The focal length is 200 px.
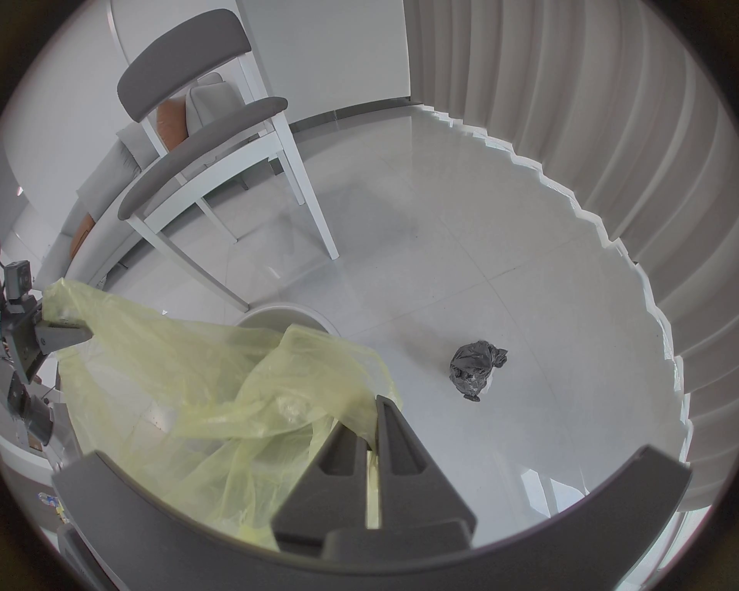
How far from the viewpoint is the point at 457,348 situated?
44.4 cm

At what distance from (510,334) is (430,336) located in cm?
21.1

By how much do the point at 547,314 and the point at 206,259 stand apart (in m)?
1.28

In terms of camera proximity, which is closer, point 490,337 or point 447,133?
point 490,337

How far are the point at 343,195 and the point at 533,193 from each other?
2.750ft

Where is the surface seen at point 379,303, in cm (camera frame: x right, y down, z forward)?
(2.5, 1.8, 52.6)

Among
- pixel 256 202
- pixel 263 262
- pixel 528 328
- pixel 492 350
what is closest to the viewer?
pixel 492 350

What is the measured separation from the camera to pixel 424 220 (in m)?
0.65

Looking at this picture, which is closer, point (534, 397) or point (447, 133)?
point (534, 397)

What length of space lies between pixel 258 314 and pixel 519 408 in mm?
565

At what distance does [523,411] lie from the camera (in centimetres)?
34.8

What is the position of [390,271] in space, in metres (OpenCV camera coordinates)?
(0.059, -0.070, 0.568)

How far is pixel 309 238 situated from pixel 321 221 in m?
0.21

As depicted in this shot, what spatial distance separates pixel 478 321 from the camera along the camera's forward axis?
1.528 feet

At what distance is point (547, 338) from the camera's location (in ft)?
1.35

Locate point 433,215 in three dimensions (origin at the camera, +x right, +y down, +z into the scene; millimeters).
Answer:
(223, -282, 653)

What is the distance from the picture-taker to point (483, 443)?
0.34 m

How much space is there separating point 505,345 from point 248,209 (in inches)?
46.00

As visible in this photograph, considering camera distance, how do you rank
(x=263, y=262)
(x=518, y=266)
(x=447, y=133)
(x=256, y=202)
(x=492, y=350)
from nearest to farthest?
(x=492, y=350) → (x=518, y=266) → (x=263, y=262) → (x=256, y=202) → (x=447, y=133)

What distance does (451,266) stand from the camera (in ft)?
1.80

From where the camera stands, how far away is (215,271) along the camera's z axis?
687 mm

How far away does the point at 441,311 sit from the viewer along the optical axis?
493 mm

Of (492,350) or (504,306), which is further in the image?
(504,306)
